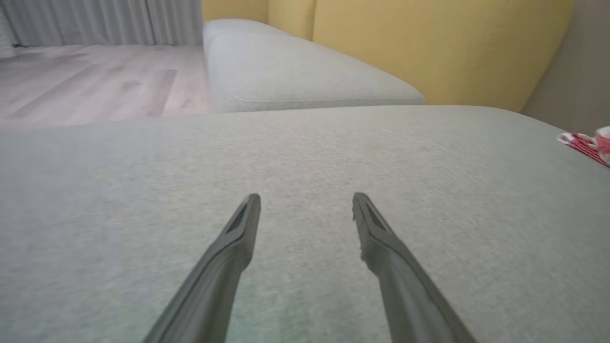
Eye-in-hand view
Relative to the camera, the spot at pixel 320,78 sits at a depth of 57 cm.
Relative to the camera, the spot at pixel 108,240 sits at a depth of 13 cm.
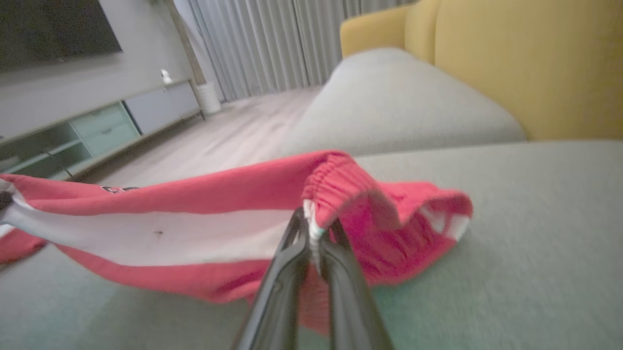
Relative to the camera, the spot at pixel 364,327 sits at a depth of 5 cm.
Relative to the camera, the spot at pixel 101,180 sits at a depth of 180 cm.
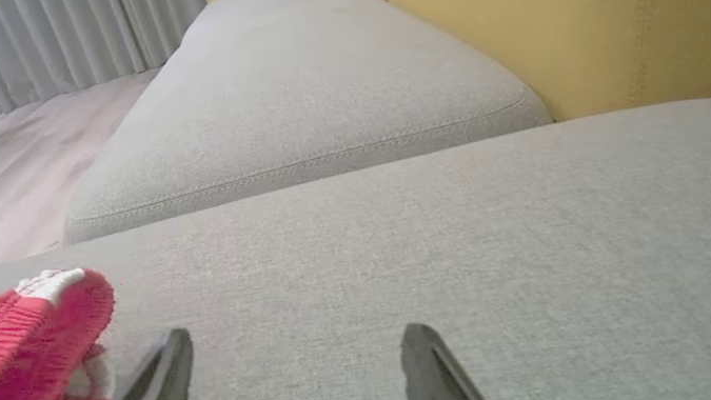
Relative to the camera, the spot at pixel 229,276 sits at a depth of 27 cm.
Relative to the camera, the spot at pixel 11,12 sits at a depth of 326 cm.
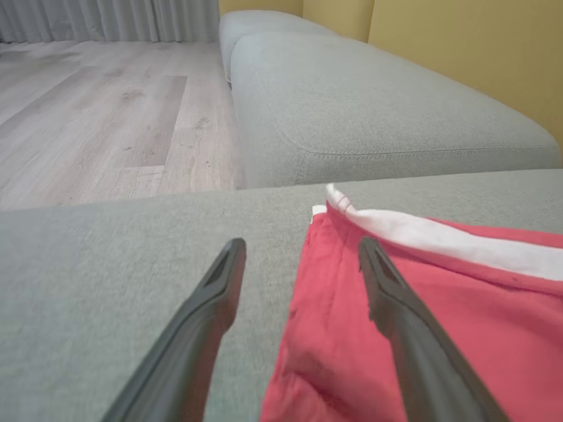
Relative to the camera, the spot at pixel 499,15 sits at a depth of 65 cm.
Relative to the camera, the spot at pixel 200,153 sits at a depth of 110 cm.
